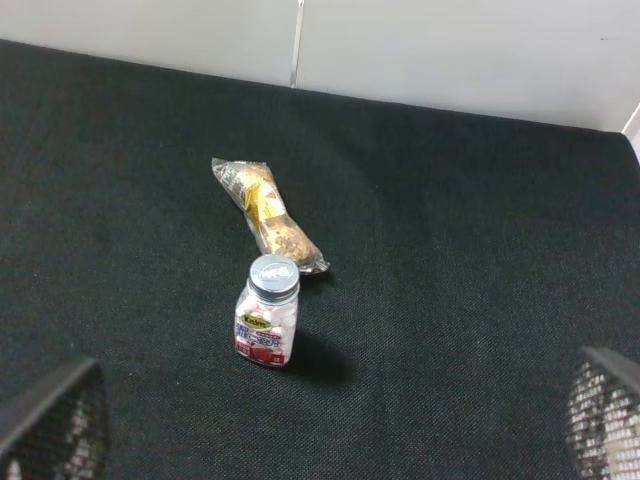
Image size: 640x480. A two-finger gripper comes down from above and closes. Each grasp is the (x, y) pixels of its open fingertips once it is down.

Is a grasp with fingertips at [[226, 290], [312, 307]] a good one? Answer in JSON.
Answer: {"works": true}

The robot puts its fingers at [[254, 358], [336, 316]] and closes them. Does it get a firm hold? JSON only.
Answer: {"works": false, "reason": "misses"}

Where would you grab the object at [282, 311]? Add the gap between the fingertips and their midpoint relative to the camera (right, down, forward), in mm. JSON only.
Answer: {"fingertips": [[223, 295], [312, 308]], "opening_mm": 59, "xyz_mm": [-35, 40, 397]}

